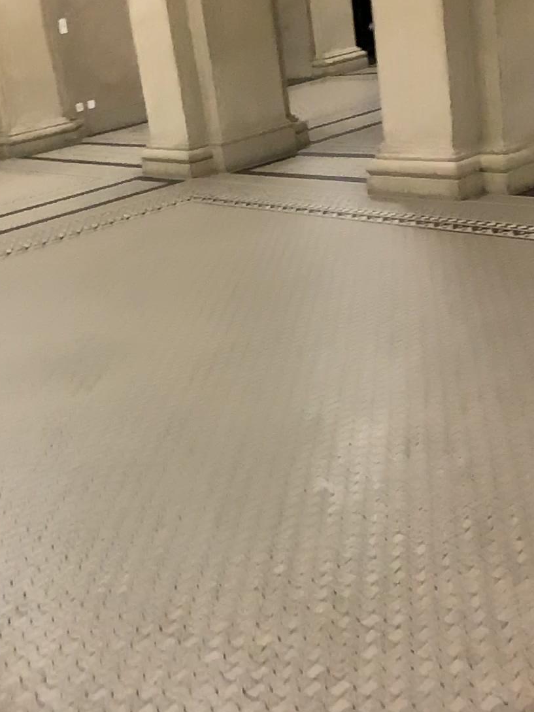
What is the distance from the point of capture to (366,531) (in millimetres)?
2621

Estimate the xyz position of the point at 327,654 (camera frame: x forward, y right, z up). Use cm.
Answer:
(217, 12, -62)

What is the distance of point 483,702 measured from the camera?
6.48 ft

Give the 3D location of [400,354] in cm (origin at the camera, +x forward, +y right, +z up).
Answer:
(374, 47, 0)

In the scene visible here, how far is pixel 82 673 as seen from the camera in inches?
86.8

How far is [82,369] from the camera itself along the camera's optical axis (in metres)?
4.06

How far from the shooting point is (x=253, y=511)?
2.79 m

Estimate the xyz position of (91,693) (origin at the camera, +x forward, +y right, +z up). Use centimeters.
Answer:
(214, -36, -70)

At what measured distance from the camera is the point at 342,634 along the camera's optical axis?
2.23 m

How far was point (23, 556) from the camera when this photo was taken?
2724mm

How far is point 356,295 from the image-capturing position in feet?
14.5

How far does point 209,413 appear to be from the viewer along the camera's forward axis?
3.48 m
